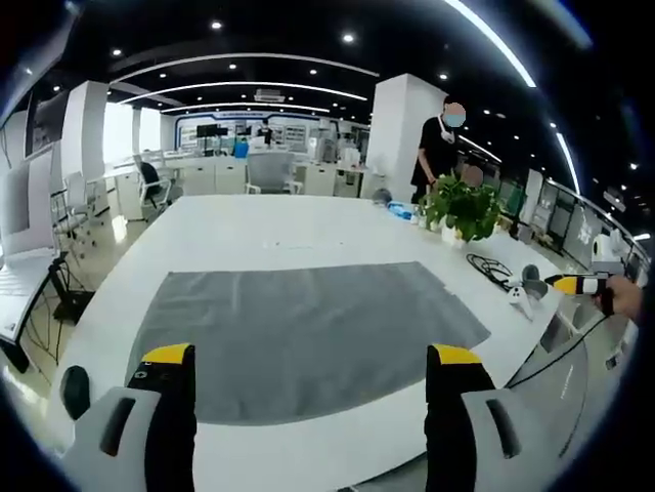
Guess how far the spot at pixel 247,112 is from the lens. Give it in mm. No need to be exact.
5285 millimeters
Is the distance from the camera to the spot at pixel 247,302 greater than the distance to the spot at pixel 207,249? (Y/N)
N
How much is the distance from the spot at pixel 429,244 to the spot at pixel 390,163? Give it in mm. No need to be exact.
2850 millimeters
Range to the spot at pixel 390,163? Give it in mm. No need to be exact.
3190 millimeters
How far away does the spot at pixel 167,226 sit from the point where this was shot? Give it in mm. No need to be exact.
654 millimeters
